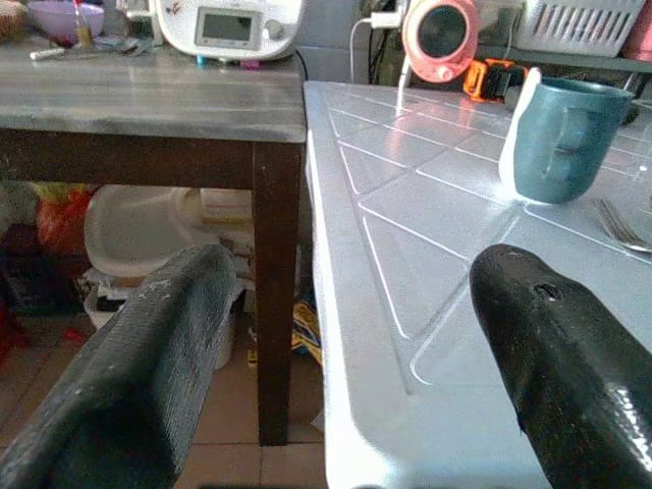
closer to camera (the spot at x=412, y=53 vs the spot at x=549, y=269):
the spot at x=549, y=269
front-most of the spot at x=534, y=146, the spot at x=568, y=415:
the spot at x=568, y=415
estimated 3D distance, the spot at x=144, y=136 to the spot at x=412, y=53:
50.4 centimeters
measured depth of the spot at x=273, y=372:
72.8 centimeters
the spot at x=167, y=199 depth (from camera):
112.6 centimeters
dist the spot at x=568, y=415 to the spot at x=549, y=269:
3.1 centimeters
the spot at x=144, y=136 camera distance:
46.6 centimeters
measured distance the spot at x=534, y=146 to the spot at x=273, y=372:
56.4 centimeters
